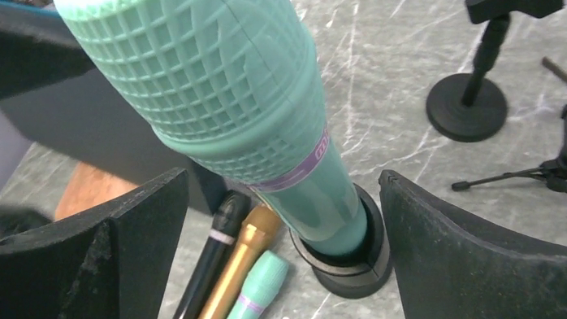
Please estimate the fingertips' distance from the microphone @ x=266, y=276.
33.4 cm
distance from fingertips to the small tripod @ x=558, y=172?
39.6 cm
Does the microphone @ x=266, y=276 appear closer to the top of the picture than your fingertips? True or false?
false
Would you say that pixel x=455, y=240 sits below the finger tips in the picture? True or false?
true
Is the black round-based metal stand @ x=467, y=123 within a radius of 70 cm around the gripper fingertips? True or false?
true
